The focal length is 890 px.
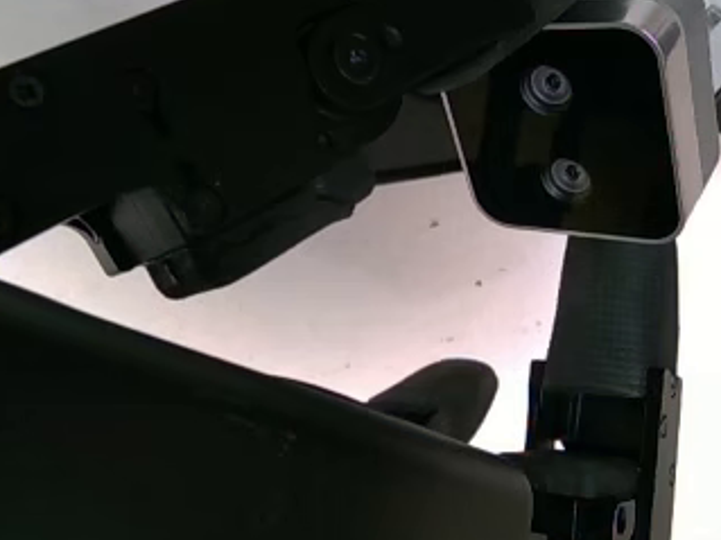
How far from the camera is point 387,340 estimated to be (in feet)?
1.003

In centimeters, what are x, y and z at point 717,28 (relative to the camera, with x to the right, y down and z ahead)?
(9.4, -6.4, 22.4)

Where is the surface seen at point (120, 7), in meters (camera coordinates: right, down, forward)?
(-0.054, -0.060, 0.208)

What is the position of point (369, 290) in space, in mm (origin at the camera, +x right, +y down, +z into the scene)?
(3, 6, 288)

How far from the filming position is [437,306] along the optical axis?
30.1 centimetres

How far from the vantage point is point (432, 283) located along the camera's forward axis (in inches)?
11.54

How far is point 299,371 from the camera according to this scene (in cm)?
30.5

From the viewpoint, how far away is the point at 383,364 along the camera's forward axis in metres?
0.313

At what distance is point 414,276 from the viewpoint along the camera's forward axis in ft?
0.946

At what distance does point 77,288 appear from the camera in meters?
0.257

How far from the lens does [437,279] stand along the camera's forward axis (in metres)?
0.292

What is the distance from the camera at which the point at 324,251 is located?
27.1 centimetres
